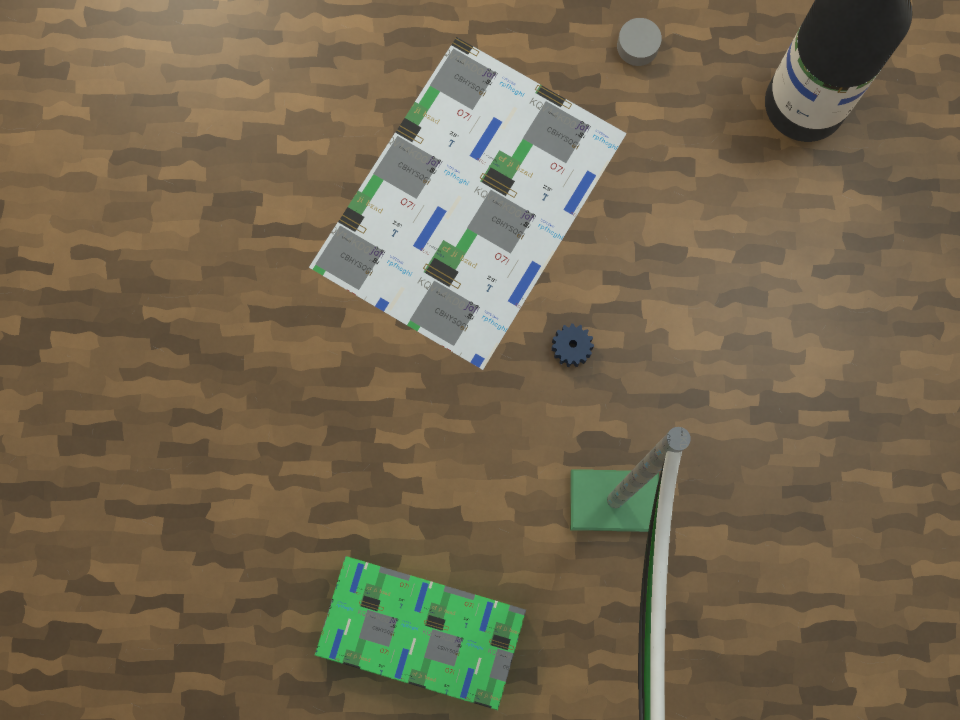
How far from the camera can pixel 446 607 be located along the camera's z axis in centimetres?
144.3

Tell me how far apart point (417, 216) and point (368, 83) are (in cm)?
15.6

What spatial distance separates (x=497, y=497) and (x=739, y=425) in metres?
0.26

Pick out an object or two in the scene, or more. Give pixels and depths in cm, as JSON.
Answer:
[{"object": "box", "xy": [421, 632], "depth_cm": 143.8}]

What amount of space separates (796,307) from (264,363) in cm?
55.1

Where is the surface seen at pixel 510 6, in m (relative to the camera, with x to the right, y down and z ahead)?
(0.033, -0.380, 1.605)

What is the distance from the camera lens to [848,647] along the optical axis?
1.48 meters

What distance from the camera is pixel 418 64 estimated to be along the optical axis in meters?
1.59

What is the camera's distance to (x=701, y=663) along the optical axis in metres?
1.48

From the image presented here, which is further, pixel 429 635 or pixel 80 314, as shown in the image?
pixel 80 314

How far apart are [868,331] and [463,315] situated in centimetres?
41.9

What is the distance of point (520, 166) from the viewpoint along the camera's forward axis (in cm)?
157.1

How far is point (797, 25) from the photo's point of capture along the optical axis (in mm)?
1606

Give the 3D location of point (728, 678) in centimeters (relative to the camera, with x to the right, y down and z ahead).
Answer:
(24.5, 31.4, 147.2)

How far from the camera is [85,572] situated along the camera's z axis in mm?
1483

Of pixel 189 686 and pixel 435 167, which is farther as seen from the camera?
pixel 435 167

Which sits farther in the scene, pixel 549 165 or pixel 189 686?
pixel 549 165

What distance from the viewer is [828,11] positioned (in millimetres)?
1347
